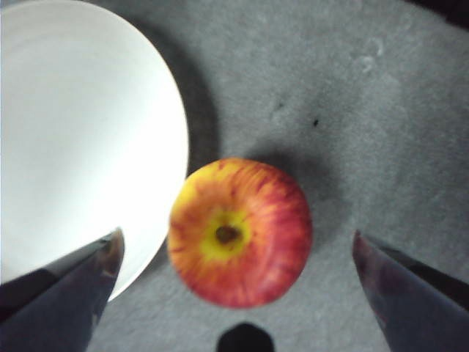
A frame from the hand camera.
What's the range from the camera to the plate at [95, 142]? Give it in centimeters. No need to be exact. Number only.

23

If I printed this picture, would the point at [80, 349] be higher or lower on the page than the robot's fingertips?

lower

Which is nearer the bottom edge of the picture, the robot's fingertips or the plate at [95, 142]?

the robot's fingertips

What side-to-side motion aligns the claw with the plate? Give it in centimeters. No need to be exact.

10 to the left

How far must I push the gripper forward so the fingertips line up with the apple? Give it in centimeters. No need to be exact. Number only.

1

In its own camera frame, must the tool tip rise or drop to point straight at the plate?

up

